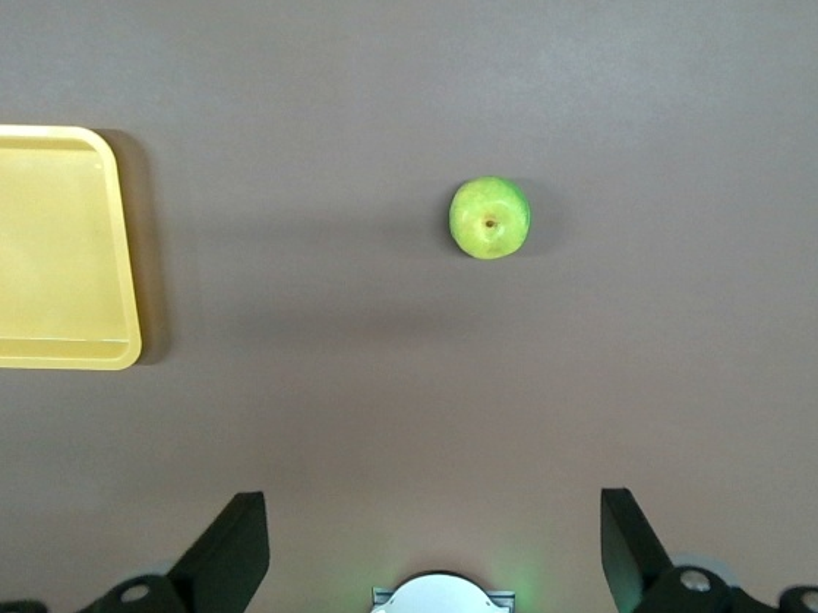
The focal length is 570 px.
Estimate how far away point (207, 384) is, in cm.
66.6
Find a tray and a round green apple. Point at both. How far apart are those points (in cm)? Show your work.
Tray: pixel (66, 278), depth ≈ 63.1 cm
Round green apple: pixel (489, 212), depth ≈ 53.7 cm
Difference across the image ≈ 47.7 cm
Depth difference = 63.1 - 53.7 = 9.4 cm
Straight-line distance = √(difference across the image² + depth difference²) = √(47.7² + 9.4²) = 48.6 cm
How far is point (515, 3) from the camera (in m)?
0.546
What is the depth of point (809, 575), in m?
0.716
